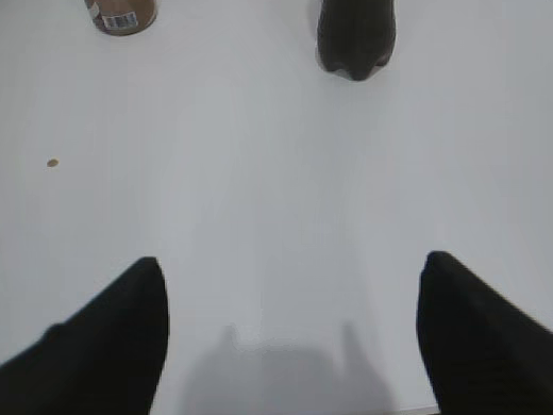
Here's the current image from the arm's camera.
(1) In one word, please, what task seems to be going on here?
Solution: Unclear
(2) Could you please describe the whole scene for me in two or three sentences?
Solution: A plain, pale surface fills most of the view, with a small brown speck on the left. At the top edge are the lower parts of two objects: a brownish one with a barcode label on the left and a dark one that looks like the base of a bottle on the right. Two blurry black gripper fingers reach in from the bottom corners.
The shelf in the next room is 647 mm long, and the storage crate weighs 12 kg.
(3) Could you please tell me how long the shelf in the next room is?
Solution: 647 mm long
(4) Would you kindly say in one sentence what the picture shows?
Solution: The picture shows a mostly bare, light-coloured surface with two partly visible objects at the top edge and two dark gripper fingers at the bottom corners.
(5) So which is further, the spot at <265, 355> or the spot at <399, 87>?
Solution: the spot at <399, 87>
